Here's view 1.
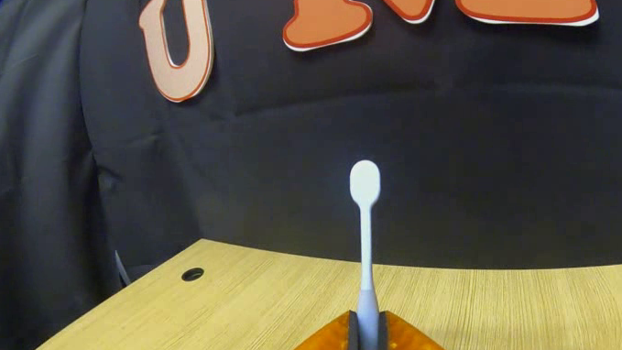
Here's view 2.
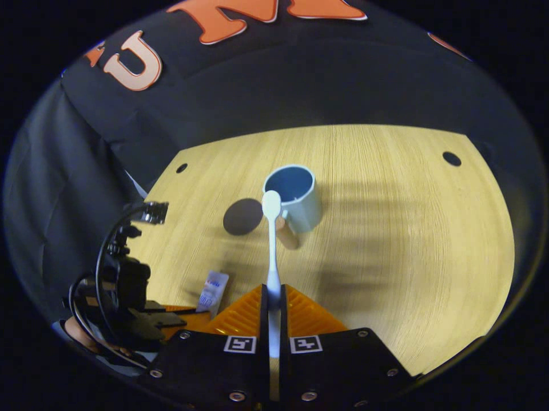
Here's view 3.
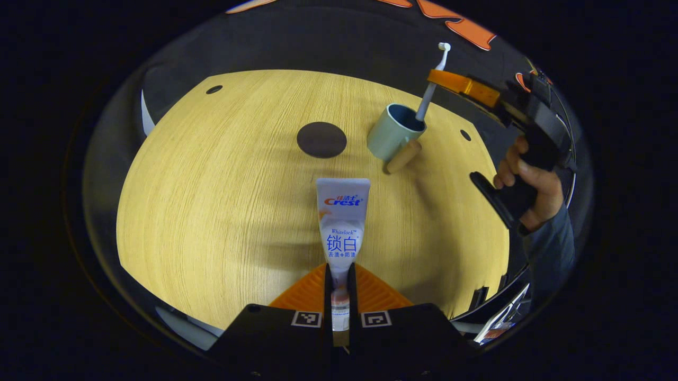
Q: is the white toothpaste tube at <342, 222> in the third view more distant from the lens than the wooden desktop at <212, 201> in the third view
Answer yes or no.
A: No.
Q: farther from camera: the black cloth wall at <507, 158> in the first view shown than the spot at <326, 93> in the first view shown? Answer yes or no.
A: No.
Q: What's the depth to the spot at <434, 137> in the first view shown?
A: It's roughly 31.5cm from the lens.
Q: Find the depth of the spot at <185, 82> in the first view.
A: I'd say 51.9cm.
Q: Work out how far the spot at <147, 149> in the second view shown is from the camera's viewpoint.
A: The spot at <147, 149> in the second view shown sits about 67.3cm away.
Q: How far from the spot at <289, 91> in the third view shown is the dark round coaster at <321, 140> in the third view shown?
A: That's roughly 27.3cm.
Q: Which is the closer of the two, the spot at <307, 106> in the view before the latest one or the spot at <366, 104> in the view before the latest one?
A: I'd say the spot at <366, 104> in the view before the latest one.
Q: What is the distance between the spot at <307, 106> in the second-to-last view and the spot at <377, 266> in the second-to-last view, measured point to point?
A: Roughly 45.3cm in a straight line.
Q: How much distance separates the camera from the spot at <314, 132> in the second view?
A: 46.9cm from the camera.
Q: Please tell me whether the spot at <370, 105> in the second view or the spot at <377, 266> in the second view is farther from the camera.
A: The spot at <370, 105> in the second view, by depth.
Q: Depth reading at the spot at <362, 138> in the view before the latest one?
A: The camera is 40.0cm from the spot at <362, 138> in the view before the latest one.
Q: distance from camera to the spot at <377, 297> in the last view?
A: Close to 8.6cm.
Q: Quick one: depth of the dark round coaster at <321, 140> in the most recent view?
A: About 36.2cm from the camera.
